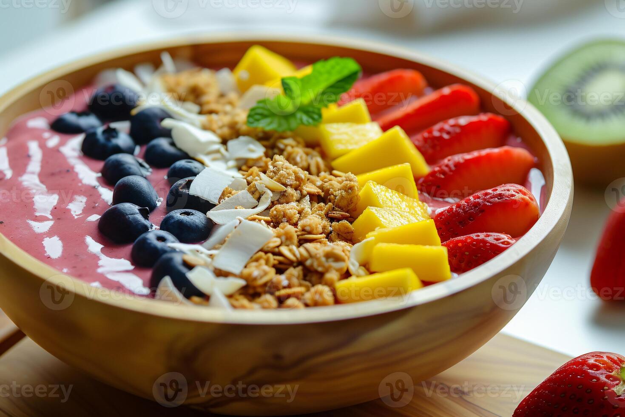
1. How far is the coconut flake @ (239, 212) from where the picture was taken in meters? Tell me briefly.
Roughly 0.246 m from the viewpoint.
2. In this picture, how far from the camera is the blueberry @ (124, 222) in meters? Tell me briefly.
0.239 m or so.
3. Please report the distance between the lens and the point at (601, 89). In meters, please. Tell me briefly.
Looks like 0.358 m.
